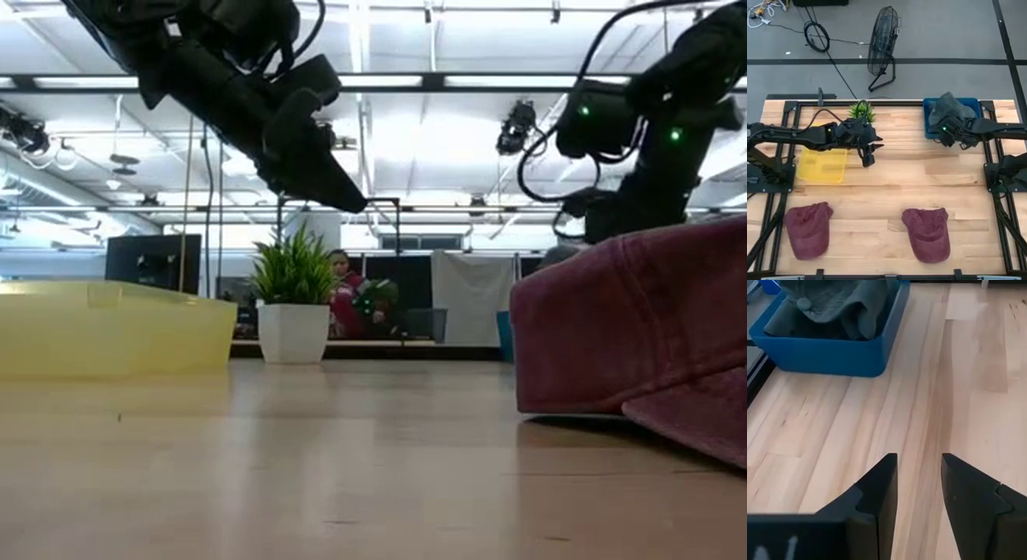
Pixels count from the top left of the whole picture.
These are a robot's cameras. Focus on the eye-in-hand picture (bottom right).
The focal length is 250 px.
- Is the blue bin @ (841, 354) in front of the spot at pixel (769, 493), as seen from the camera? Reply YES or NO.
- NO
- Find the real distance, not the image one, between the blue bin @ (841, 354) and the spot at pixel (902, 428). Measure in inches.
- about 5.0 inches
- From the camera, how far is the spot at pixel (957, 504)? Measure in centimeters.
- about 8.1 centimeters
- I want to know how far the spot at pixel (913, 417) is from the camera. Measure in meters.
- about 0.310 meters
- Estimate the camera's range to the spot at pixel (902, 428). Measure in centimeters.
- about 30.3 centimeters
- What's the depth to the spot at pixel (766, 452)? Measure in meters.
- about 0.308 meters
